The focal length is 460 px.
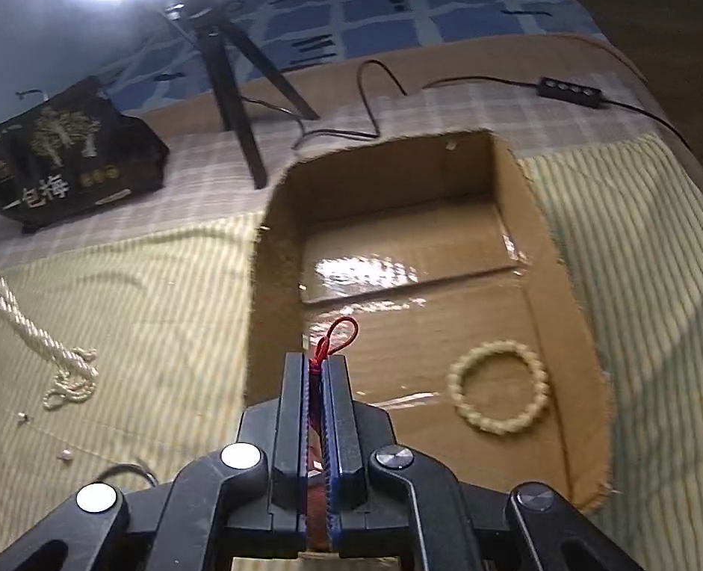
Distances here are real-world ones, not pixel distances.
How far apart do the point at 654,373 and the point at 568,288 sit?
3.73 inches

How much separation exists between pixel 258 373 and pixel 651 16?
1661mm

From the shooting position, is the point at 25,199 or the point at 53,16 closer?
the point at 25,199

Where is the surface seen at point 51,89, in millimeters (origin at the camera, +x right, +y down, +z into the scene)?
(-632, -408, 759)

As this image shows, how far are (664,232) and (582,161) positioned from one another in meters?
0.098

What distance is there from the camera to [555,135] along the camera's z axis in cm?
38.7

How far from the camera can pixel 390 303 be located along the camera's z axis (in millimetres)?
317

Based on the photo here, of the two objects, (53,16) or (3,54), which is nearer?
(3,54)

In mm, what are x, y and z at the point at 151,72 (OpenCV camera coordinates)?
(-369, -393, 733)

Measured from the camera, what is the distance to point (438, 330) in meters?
0.298

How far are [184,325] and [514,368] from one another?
247mm

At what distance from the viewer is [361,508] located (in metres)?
0.072

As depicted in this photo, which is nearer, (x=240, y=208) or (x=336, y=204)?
(x=336, y=204)

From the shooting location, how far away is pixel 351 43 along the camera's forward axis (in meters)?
0.609

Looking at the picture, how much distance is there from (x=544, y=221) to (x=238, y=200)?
0.938ft

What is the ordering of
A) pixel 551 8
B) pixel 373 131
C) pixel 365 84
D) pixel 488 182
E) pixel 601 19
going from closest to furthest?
1. pixel 488 182
2. pixel 373 131
3. pixel 365 84
4. pixel 551 8
5. pixel 601 19

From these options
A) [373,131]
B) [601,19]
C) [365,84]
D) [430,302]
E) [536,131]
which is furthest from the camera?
[601,19]

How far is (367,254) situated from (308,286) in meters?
0.050

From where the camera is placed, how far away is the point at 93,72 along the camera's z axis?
88.1 cm

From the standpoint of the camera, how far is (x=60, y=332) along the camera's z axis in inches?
14.78

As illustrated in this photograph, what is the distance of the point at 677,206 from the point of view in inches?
11.89

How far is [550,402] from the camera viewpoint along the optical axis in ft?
0.815

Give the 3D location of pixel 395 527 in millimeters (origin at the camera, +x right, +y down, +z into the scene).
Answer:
(8, 39, 68)
